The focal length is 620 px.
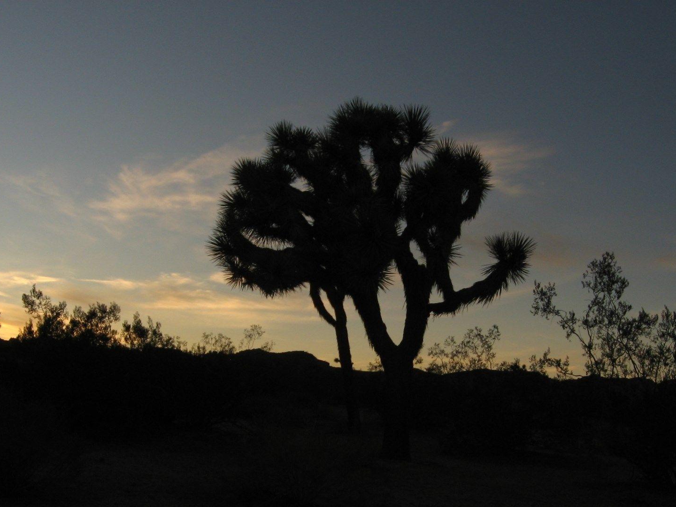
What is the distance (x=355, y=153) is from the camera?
13691mm

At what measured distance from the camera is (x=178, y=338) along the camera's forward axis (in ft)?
88.3

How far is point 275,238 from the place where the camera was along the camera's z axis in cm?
1439

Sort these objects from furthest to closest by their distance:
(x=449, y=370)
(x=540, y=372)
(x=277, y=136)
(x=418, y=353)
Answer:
(x=449, y=370) > (x=540, y=372) > (x=277, y=136) > (x=418, y=353)

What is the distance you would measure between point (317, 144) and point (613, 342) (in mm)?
9547

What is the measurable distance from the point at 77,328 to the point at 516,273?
17.1m

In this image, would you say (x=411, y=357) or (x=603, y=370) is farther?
(x=603, y=370)

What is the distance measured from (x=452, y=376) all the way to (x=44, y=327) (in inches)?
586

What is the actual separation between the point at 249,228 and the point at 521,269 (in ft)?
20.2

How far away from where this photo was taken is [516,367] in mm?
18593

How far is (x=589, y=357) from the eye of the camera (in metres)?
17.1

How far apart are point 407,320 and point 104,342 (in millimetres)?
7866

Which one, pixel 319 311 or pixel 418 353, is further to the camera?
pixel 319 311

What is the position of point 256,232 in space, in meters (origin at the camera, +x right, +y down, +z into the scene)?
(-1.92, -0.50, 14.51)

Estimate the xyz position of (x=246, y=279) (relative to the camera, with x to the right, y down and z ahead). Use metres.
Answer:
(-2.12, 0.59, 14.37)

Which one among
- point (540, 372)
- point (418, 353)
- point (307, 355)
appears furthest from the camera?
point (307, 355)

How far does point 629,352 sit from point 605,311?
121cm

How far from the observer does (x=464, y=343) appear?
27.6m

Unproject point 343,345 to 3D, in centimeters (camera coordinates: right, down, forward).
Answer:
(14, 246, 1658)

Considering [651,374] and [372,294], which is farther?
[651,374]

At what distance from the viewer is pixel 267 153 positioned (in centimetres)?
1513

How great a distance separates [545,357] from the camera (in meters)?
21.3

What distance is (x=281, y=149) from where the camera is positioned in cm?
1508
